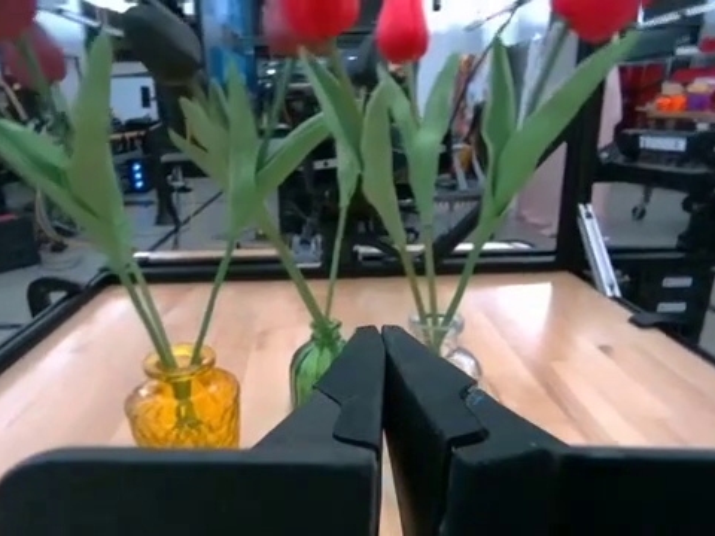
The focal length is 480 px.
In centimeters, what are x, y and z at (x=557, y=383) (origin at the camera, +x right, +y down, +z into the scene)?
(19.1, 11.0, 46.7)

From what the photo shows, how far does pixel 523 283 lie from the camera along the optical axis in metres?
0.733

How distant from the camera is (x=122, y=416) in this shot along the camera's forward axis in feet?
1.366

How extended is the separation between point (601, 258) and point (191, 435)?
2.066 feet

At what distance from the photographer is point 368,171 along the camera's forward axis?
25.0cm

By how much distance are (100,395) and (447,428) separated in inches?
18.60

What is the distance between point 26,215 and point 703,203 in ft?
13.749

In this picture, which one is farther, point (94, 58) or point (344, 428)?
point (94, 58)

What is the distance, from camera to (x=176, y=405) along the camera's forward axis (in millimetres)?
296

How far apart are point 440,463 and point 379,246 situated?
0.750m

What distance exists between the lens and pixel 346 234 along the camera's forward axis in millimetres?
762

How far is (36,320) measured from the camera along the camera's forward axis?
1.876 feet

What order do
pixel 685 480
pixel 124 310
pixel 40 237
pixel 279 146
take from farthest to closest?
pixel 40 237, pixel 124 310, pixel 279 146, pixel 685 480

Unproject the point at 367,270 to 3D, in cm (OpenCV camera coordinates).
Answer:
(1.4, 0.3, 76.9)

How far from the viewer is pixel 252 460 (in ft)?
0.112

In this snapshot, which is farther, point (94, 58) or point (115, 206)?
point (115, 206)

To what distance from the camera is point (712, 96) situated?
3911mm
